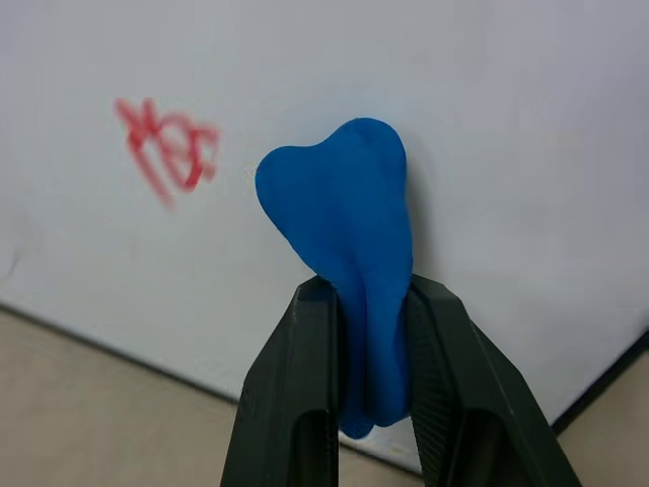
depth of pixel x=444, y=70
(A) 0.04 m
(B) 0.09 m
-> (B) 0.09 m
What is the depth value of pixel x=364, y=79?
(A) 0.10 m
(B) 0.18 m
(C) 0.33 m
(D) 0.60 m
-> (A) 0.10 m
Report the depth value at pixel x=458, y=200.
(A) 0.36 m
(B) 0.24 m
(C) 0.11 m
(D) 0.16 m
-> (C) 0.11 m
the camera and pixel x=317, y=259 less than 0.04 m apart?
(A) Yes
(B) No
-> (B) No
